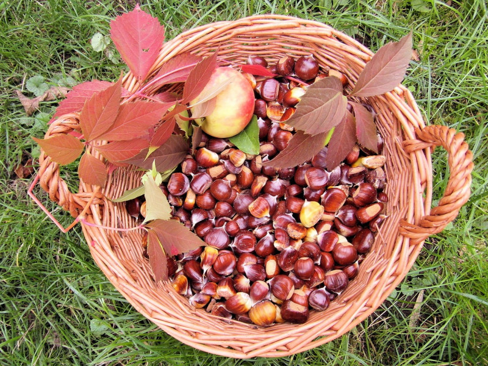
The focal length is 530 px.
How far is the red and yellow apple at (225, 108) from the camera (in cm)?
65.1
